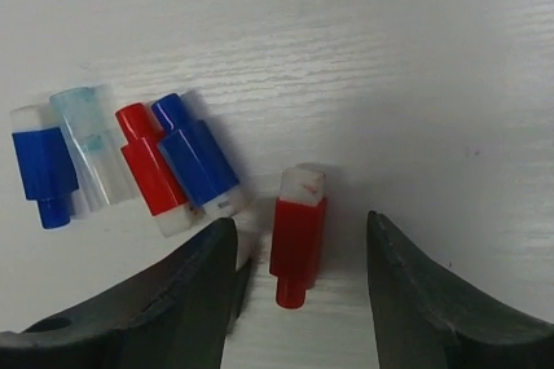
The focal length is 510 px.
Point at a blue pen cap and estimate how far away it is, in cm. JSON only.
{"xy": [47, 167], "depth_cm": 16.3}
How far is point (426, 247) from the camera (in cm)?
14.8
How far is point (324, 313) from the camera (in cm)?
16.0
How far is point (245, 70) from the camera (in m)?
0.150
